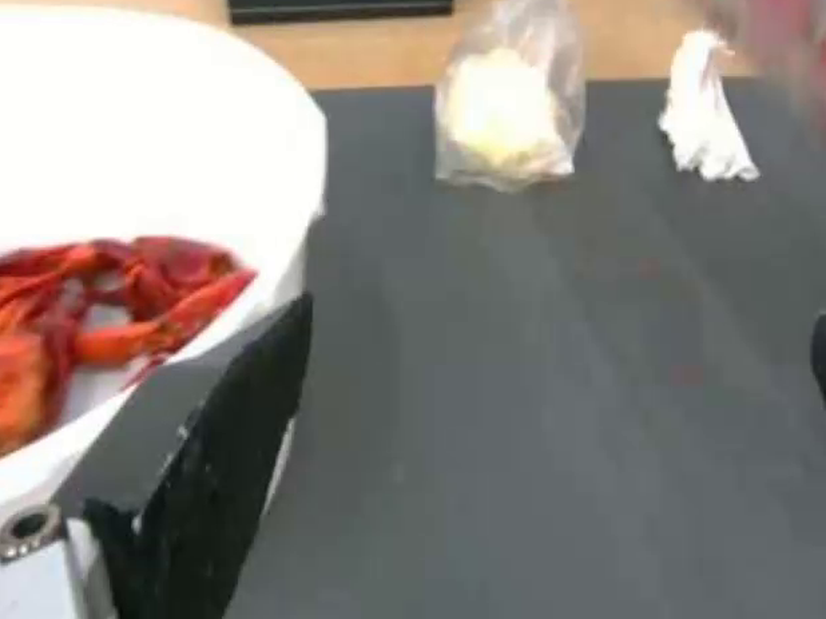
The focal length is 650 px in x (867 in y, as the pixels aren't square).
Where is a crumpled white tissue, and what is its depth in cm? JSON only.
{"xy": [706, 112], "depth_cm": 45.3}
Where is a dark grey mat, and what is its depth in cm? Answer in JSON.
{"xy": [566, 387], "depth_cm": 30.3}
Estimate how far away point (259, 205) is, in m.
0.269
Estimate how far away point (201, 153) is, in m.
0.283
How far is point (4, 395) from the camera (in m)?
0.221
